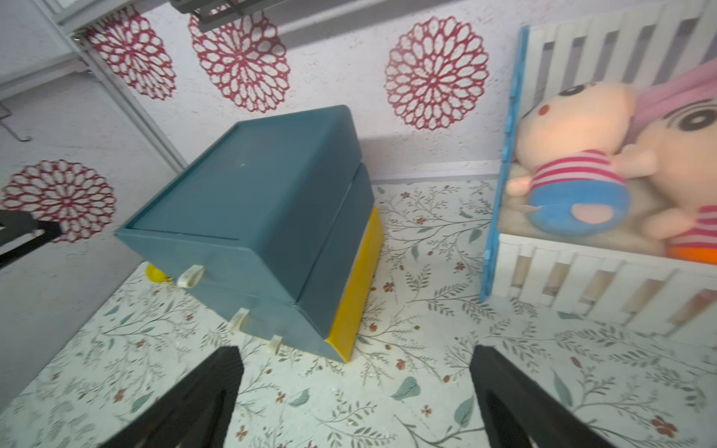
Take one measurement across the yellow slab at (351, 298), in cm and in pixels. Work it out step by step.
Actual size ≈ 19.6 cm
Edge pixels: (336, 352), (377, 208)
Size in the image = √((377 − 336)² + (352 − 208)²) = 150 px
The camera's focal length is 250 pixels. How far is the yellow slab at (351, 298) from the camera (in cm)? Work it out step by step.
Depth = focal length × actual size / size in the image = 250 × 19.6 / 150 = 32.7 cm
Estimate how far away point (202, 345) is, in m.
0.41
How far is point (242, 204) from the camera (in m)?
0.22
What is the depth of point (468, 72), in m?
0.41
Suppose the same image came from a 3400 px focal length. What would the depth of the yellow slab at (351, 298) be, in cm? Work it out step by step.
Depth = focal length × actual size / size in the image = 3400 × 19.6 / 150 = 444.3 cm
